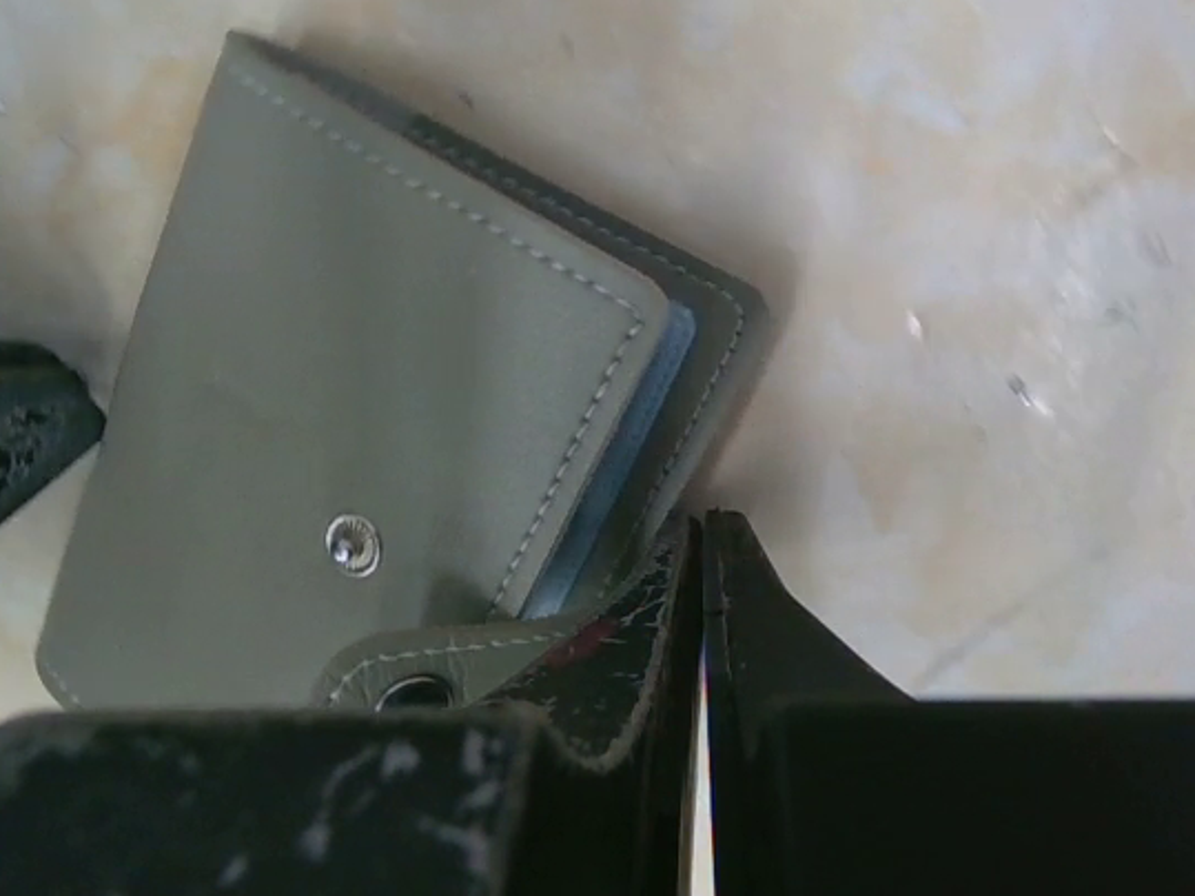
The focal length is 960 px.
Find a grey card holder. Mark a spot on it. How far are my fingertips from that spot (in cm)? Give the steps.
Where the fingertips would meet: at (709, 526), depth: about 14.9 cm
Grey card holder: at (437, 367), depth: about 12.2 cm
Ahead = object depth - fingertip depth = 12.2 - 14.9 = -2.7 cm
Right of the fingertips: about -3.4 cm
Down from the fingertips: about -2.4 cm
Distance = sqrt(ahead^2 + right^2 + down^2) = sqrt((-2.7)^2 + (-3.4)^2 + (-2.4)^2) = 5.0 cm
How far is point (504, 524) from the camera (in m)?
0.12
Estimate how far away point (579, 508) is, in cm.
12.0
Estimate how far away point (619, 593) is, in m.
0.11
